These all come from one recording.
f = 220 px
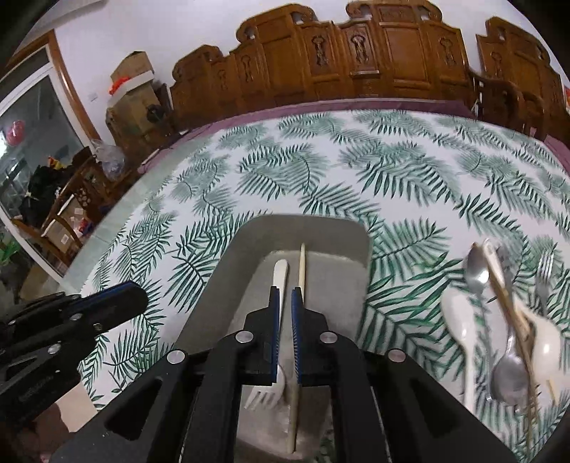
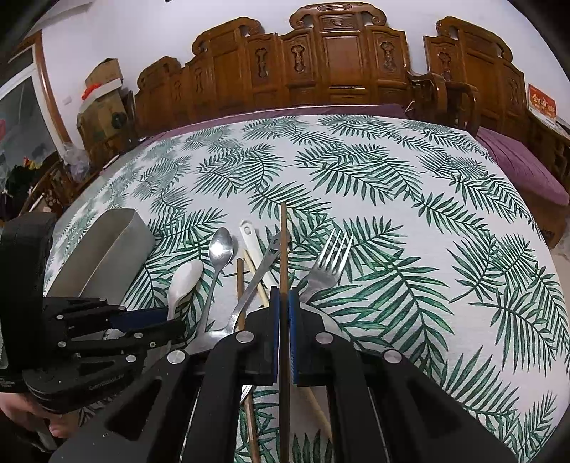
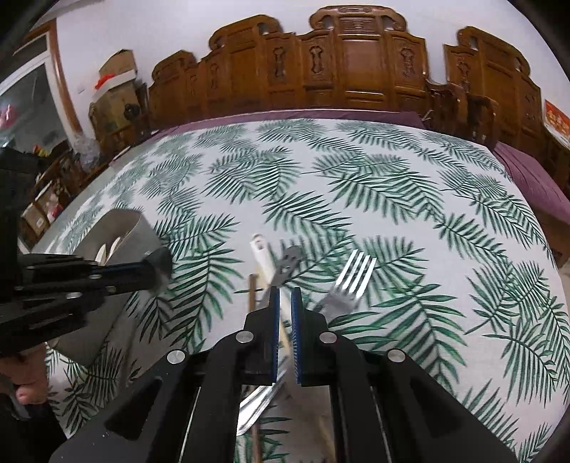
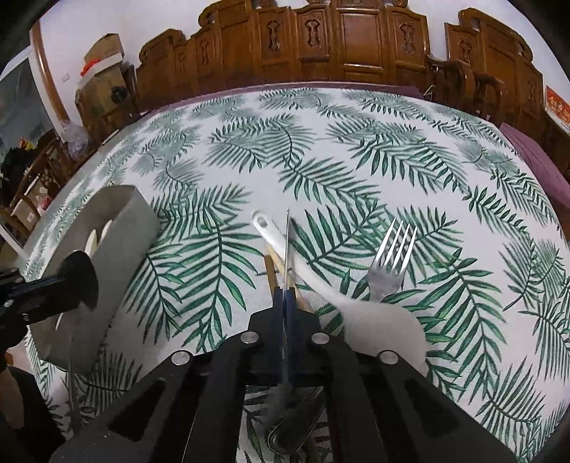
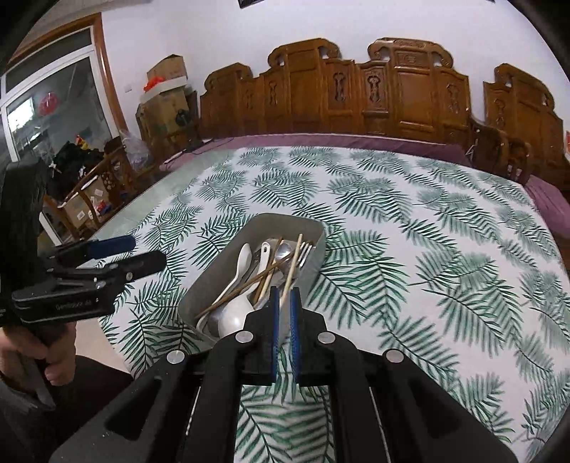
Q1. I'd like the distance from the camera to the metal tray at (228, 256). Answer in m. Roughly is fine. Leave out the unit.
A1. 0.31

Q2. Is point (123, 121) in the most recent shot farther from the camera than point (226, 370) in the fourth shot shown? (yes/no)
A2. yes

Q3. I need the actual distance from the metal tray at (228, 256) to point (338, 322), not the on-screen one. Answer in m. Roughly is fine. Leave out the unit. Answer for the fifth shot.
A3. 0.18

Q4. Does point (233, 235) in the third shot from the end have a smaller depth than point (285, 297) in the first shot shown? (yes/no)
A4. no

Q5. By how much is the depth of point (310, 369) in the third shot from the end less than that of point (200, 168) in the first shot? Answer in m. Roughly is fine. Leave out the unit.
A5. 0.44

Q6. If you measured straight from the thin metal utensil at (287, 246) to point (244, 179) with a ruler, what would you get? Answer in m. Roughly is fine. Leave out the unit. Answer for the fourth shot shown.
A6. 0.11

